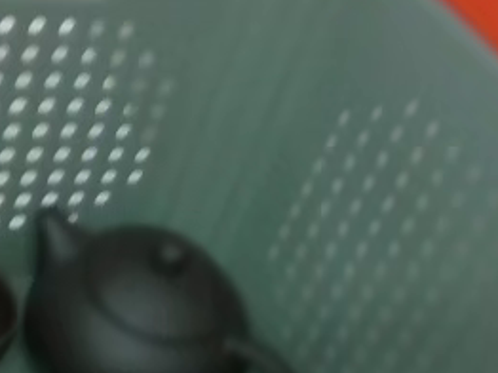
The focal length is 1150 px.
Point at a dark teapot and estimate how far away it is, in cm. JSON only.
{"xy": [137, 328], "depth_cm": 40.0}
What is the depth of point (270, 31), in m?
0.405
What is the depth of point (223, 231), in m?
0.463
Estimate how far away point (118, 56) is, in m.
0.394
